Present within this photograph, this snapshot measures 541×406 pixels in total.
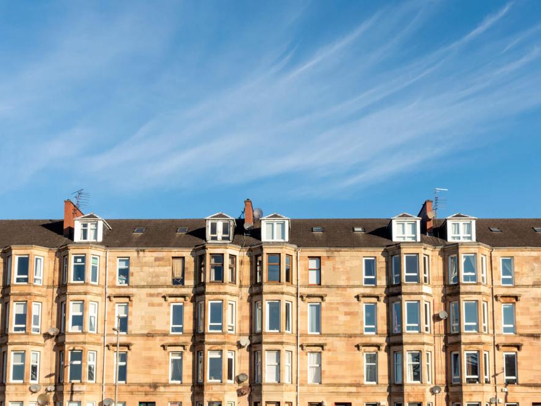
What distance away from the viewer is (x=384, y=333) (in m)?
70.7

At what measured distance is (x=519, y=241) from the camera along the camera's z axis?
73.3m

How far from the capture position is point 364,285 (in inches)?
2822

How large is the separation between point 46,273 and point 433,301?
2782 cm

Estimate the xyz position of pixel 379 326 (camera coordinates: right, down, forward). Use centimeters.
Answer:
(776, 875, 7086)

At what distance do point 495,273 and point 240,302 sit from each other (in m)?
18.4

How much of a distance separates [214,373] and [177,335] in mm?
3840

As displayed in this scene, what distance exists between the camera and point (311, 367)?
231 ft

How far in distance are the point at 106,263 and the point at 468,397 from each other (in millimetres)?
27207

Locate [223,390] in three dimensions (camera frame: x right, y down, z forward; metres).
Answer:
(-3.21, 12.91, 68.97)

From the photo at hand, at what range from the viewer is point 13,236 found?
75.1 meters

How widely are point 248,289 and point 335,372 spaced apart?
27.9ft

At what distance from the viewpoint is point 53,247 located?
73231 millimetres

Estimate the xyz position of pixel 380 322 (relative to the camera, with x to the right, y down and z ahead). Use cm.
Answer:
(780, 849, 7086)

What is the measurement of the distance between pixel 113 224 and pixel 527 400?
33.2 meters

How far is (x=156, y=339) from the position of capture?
70775 millimetres

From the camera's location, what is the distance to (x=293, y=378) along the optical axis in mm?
69925

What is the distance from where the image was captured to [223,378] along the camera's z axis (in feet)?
228
